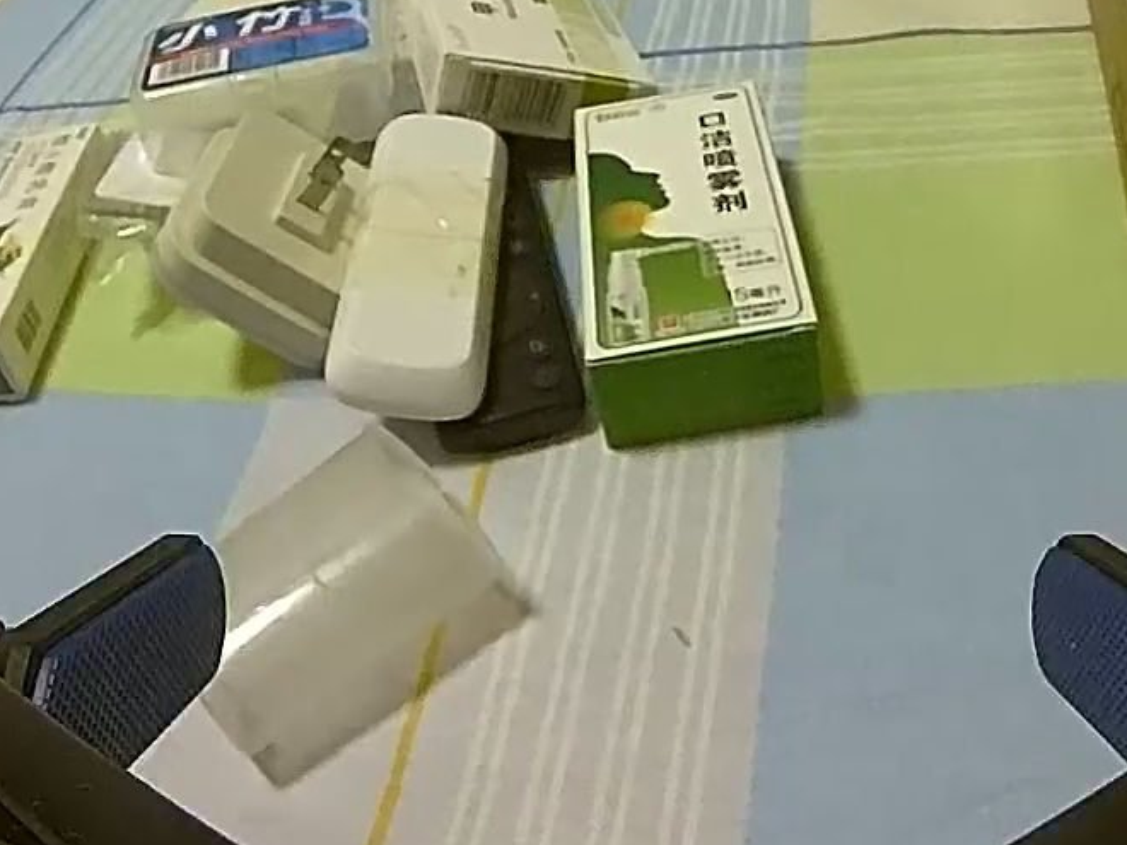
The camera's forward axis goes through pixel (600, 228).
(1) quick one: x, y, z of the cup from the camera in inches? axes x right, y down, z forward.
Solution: (-2.4, 3.4, 11.4)
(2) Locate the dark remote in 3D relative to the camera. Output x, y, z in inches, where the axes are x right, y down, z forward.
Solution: (-0.9, 1.0, 13.1)
